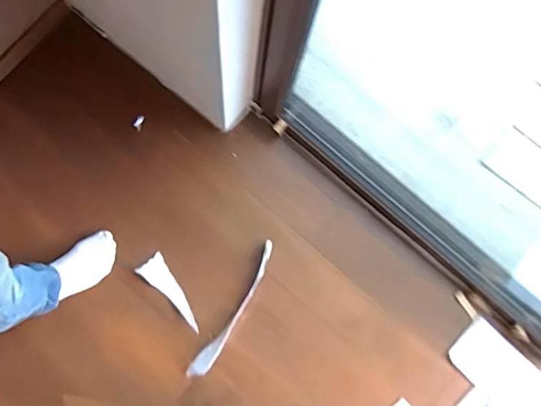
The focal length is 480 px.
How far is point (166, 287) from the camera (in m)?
1.140
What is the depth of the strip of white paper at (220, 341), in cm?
116.2
